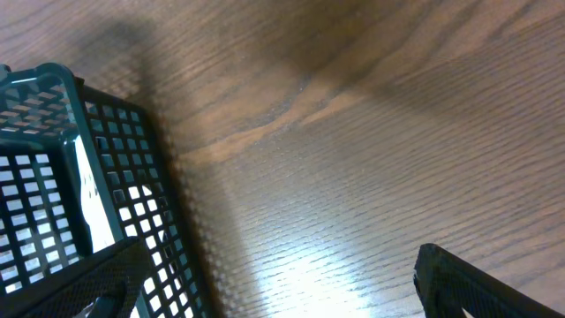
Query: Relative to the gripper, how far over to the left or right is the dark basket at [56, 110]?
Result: About 17.2 centimetres left.
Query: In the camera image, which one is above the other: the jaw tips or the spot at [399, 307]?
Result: The jaw tips appear above the spot at [399, 307] in the camera image.
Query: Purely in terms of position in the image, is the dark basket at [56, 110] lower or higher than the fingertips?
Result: The dark basket at [56, 110] is higher in the image.
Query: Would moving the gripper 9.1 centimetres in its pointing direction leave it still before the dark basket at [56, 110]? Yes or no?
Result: Yes
